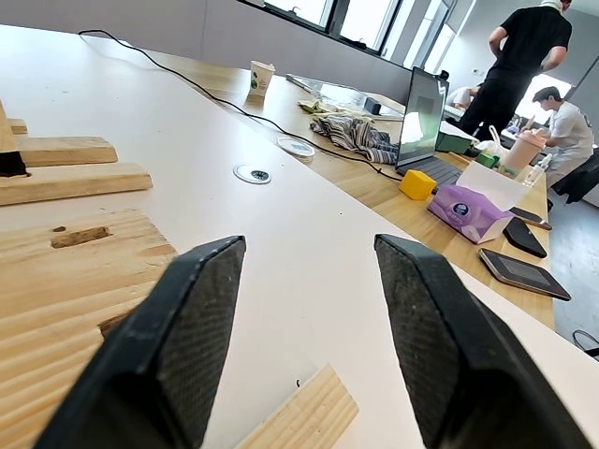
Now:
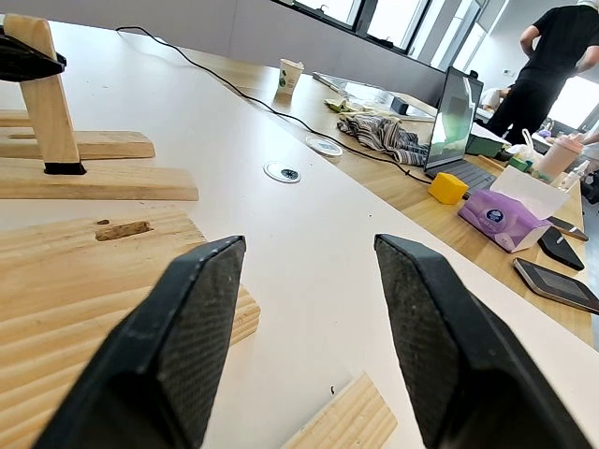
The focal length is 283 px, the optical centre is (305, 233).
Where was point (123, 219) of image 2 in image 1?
[80, 225]
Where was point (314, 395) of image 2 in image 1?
[278, 388]
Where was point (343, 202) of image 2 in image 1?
[314, 201]
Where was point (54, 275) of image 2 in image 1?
[7, 284]
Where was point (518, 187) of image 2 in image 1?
[482, 181]
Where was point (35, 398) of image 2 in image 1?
out of view
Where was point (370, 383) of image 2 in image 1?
[333, 373]
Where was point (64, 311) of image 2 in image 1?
[17, 319]
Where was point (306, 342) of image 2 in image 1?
[273, 339]
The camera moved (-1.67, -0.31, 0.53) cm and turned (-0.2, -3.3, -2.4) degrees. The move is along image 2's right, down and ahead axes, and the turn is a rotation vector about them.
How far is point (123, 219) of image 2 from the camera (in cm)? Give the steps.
Same point in image 1: (80, 225)
Lens distortion: small
Without the rotation = (80, 225) rotated by (0.2, 3.3, 2.4) degrees = (106, 216)
Disparity in x = 106 - 123 = -17 px
Pixels from centre = 106 - 305 = -199 px
Depth = (focal length · move right - pixels from centre · move ahead) / disparity = (283 · (-1.67) - (-199) · 0.53) / (-17) = (-472.61 - (-105.47)) / (-17) = -367.14 / (-17) = 21.6 cm
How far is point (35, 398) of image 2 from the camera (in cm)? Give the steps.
Same point in image 1: out of view, so can't triangulate
Estimated depth ≈ 12.7 cm
